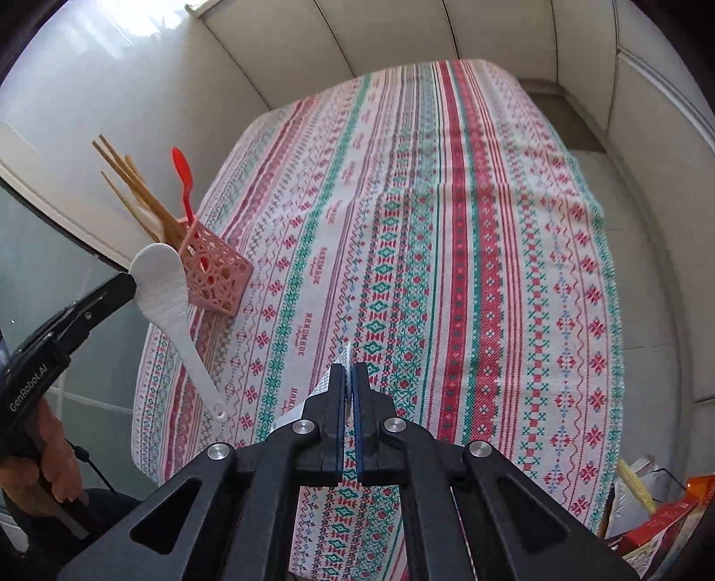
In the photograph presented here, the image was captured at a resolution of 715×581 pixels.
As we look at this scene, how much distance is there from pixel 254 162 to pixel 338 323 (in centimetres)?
37.7

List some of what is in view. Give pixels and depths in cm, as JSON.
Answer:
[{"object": "white rice spoon", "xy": [158, 276], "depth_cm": 15.2}]

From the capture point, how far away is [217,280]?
0.882ft

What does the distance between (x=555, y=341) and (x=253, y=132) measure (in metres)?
0.653

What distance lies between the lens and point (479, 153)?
26.2cm

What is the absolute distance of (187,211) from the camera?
222 millimetres

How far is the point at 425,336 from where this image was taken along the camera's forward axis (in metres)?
0.211

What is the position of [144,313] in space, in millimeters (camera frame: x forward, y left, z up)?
(147, 139, -8)

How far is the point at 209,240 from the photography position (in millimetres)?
250

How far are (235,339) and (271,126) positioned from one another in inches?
18.34

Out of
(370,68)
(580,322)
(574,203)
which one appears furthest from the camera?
(370,68)

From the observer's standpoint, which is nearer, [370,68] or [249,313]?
[249,313]

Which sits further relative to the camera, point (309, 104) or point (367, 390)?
point (309, 104)

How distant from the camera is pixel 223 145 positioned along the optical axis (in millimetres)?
752

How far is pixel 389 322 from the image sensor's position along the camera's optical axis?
0.750 ft

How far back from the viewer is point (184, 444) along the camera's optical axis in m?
0.258

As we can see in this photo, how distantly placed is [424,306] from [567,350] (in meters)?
0.128

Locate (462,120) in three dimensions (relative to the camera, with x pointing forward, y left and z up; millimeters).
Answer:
(291, -155, 247)
